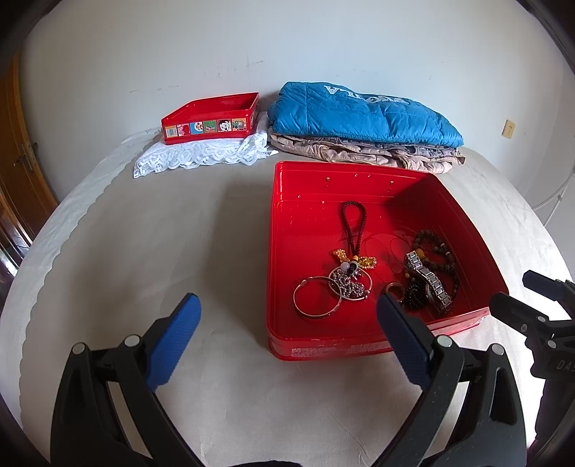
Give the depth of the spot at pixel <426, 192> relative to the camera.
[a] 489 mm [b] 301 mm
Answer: b
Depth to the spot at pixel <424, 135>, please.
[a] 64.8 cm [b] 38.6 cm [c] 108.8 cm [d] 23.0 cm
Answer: b
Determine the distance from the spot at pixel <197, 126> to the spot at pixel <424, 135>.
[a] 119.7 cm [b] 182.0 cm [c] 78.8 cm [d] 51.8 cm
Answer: d
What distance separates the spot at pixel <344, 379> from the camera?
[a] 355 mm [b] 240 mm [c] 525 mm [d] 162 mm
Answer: d
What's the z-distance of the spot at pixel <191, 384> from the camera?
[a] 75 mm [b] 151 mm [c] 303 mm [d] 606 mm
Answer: b
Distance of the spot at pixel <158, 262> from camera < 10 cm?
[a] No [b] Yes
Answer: a
